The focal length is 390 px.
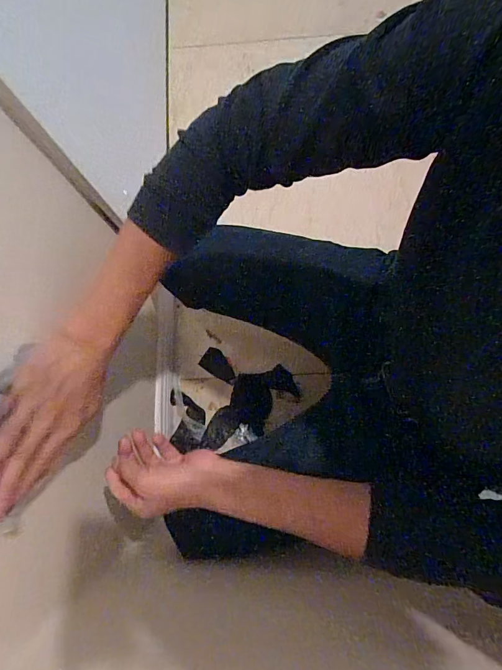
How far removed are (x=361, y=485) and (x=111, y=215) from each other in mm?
494

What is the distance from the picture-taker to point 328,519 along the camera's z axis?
40.0 cm

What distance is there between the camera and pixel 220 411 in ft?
2.907

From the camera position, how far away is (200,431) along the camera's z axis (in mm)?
872

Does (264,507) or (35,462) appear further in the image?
(264,507)

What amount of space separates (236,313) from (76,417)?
34.8 centimetres

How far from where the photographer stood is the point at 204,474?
1.379 feet

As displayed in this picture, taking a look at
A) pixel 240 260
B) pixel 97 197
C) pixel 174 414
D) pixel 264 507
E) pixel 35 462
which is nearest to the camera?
pixel 35 462

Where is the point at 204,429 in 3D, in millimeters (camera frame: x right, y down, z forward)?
(-103, 209, 874)

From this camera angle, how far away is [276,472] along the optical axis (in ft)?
1.443

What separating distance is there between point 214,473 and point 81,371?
17.6 centimetres

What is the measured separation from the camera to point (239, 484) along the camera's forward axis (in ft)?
1.377

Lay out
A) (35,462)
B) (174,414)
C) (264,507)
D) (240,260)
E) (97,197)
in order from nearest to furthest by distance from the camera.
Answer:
(35,462) < (264,507) < (97,197) < (240,260) < (174,414)

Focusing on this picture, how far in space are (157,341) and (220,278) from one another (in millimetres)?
292

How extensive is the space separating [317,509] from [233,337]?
551 millimetres

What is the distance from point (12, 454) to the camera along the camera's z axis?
13.41 inches

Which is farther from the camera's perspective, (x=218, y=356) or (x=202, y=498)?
(x=218, y=356)

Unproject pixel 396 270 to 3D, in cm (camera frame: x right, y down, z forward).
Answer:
(20.0, -8.9, 54.0)

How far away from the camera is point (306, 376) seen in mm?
893

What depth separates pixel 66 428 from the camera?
385 millimetres

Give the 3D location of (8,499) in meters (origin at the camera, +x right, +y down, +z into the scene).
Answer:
(-0.211, 0.143, 0.341)

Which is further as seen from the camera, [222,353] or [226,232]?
[222,353]

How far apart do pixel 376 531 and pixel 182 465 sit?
9.25 inches
